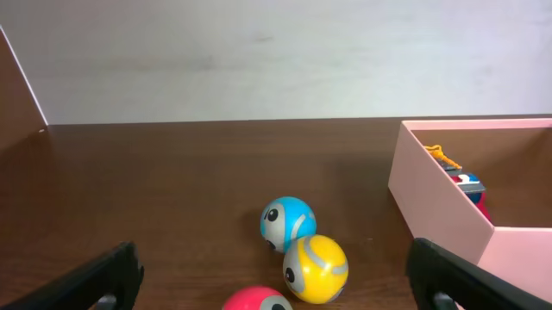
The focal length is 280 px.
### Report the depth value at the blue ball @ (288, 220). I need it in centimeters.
27.6

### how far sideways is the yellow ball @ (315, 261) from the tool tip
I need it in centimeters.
right by 3.2

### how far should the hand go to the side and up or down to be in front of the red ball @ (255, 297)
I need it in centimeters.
left by 1.5 / down by 11.1

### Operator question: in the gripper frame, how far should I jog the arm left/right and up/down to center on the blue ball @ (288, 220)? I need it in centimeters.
right by 1.2 / down by 10.7

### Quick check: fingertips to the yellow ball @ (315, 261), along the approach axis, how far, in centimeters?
9.9

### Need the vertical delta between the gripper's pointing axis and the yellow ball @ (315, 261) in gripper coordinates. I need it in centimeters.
down by 10.9

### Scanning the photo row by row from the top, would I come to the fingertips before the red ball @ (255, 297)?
yes

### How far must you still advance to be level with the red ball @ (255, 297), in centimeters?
6.6

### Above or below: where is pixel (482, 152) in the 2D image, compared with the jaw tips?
above

